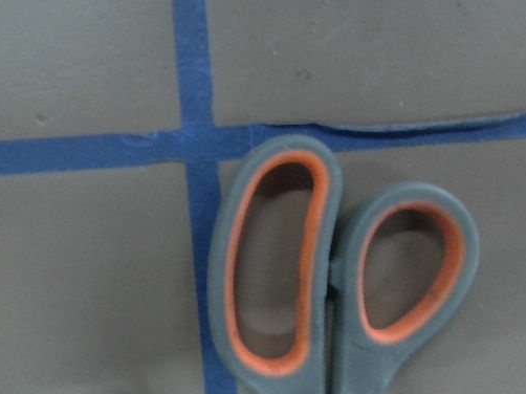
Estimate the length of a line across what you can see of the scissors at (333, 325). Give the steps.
True size ≈ 6.2 cm
Edges: (210, 259), (402, 362)
Apparent size = sqrt((402 - 210)^2 + (362 - 259)^2) = 218 px
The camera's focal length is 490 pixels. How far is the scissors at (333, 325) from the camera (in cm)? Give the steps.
Distance from the camera = focal length * true size / apparent size = 490 * 6.2 / 218 = 13.9 cm
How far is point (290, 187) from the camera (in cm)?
14.9
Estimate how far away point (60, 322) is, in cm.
14.5
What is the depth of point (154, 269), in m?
0.15
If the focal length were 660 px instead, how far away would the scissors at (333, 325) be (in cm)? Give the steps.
Distance from the camera = focal length * true size / apparent size = 660 * 6.2 / 218 = 18.8 cm
